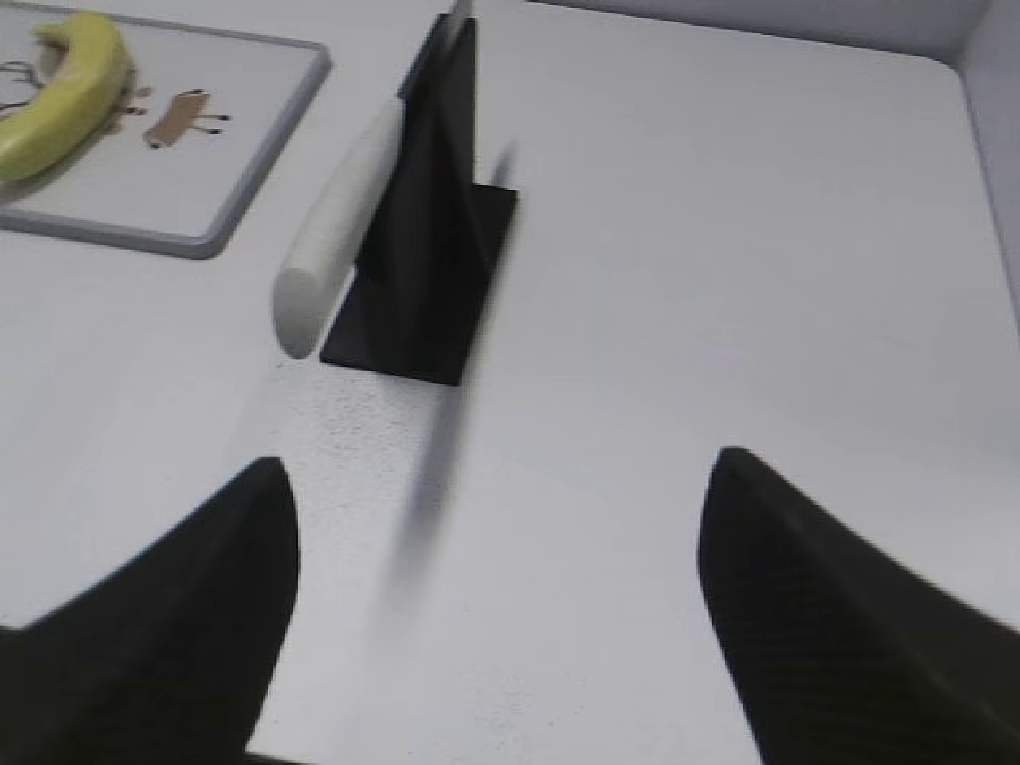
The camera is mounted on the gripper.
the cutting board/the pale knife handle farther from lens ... The cutting board
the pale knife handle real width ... 2.1 cm
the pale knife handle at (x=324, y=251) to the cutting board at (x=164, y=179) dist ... 28.0 cm
